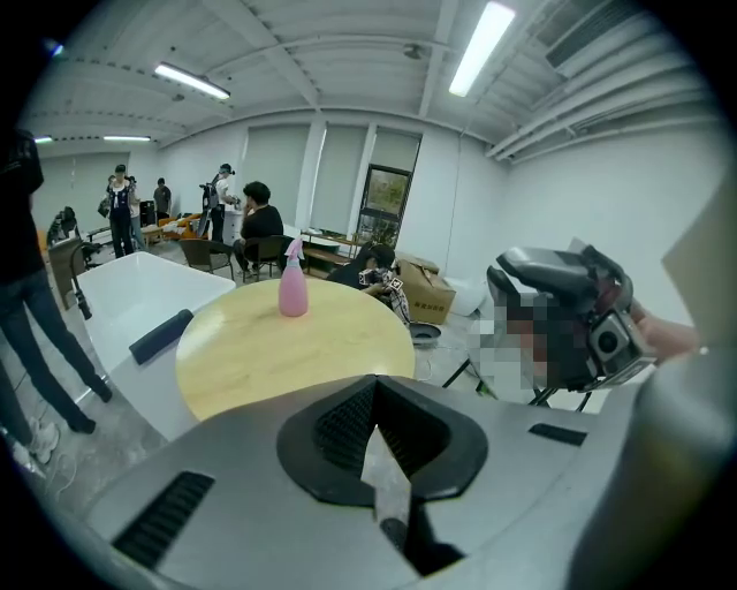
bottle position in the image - x=293, y=290
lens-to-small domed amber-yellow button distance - Not found.
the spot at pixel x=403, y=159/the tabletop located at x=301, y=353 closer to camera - The tabletop located at x=301, y=353.
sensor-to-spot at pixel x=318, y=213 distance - 9.2 feet.
